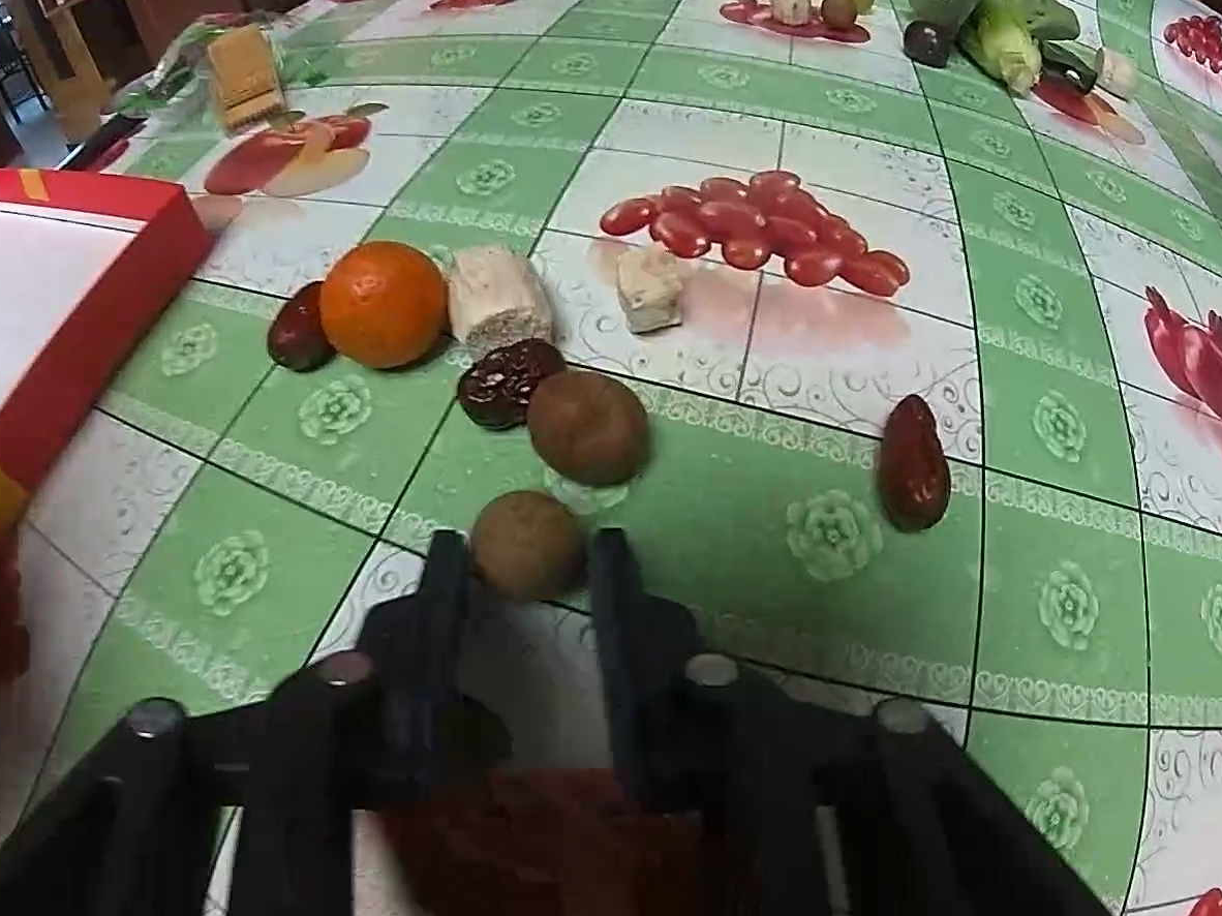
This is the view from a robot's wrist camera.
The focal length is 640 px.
Does the brown ball at (584,421) measure less than 60mm from side to side? Answer: Yes
Check which of the brown ball at (584,421) and the small brown round fruit at (837,5) is farther from the camera. Answer: It's the small brown round fruit.
How far do you reckon the brown ball at (584,421) is from the small brown round fruit at (837,5)? Answer: Around 302mm, point to point.
